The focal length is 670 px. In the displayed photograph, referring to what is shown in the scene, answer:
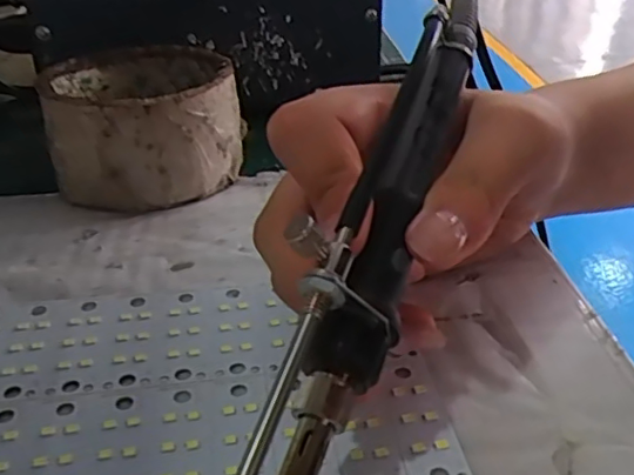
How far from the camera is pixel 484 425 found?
0.182m

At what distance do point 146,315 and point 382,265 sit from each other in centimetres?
9.4

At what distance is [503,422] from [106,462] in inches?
4.17

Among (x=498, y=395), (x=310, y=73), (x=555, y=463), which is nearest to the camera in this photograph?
(x=555, y=463)

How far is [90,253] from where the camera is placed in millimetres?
254

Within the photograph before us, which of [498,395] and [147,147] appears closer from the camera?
[498,395]

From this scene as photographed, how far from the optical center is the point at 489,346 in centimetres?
20.9

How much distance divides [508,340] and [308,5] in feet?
0.691

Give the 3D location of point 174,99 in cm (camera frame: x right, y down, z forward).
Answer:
(-5.7, -5.5, 26.5)

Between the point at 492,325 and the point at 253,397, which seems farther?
the point at 492,325

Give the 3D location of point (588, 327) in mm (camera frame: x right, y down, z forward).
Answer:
(88, 29, 215)

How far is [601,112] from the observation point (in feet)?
0.840

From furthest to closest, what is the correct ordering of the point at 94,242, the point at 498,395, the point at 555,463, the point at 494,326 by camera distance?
1. the point at 94,242
2. the point at 494,326
3. the point at 498,395
4. the point at 555,463

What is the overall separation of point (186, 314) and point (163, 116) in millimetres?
87

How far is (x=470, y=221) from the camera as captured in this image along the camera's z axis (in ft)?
0.562

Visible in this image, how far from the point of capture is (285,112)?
17.4 centimetres

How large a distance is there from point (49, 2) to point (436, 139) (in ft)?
0.762

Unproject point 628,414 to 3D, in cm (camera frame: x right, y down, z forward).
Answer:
(8.5, 4.8, 18.2)

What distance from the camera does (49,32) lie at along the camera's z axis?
1.093 ft

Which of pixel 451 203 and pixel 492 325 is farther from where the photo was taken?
pixel 492 325

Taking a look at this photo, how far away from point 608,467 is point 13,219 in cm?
24.0

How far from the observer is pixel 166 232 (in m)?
0.268

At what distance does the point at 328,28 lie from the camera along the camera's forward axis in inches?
13.80
